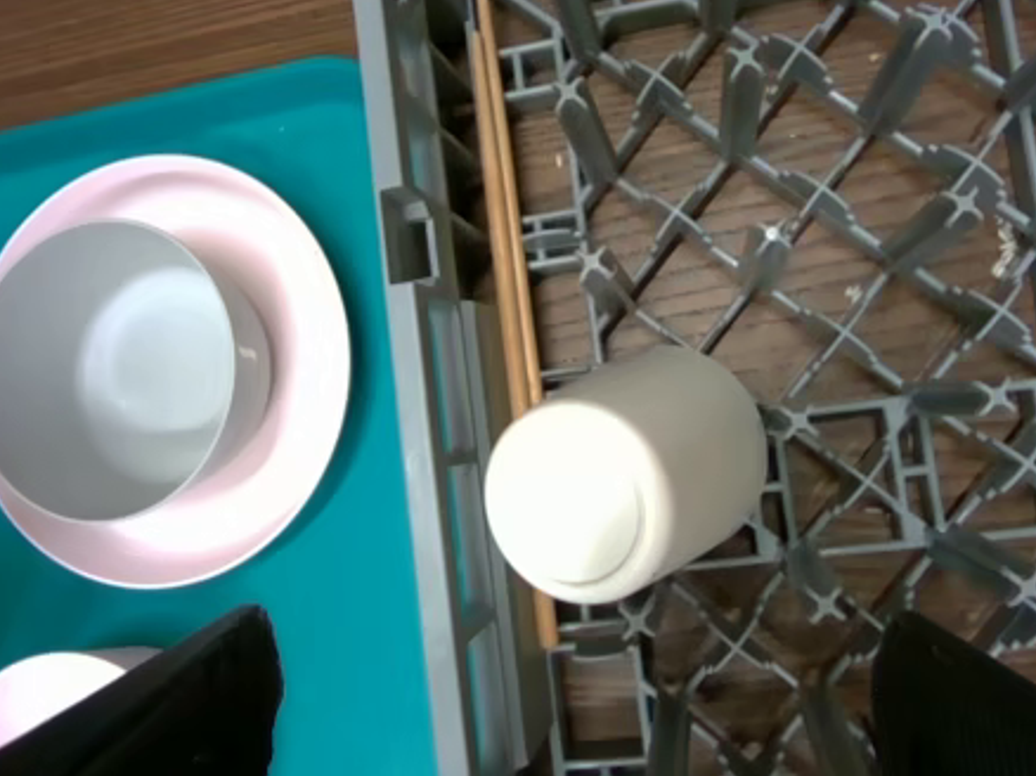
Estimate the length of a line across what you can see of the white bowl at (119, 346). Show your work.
Actual size ≈ 11.2 cm
Edges: (18, 263), (198, 477)
Size in the image = √((198 − 18)² + (477 − 263)²) = 280 px
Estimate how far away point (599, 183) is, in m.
0.300
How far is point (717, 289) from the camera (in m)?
0.307
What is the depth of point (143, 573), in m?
0.323
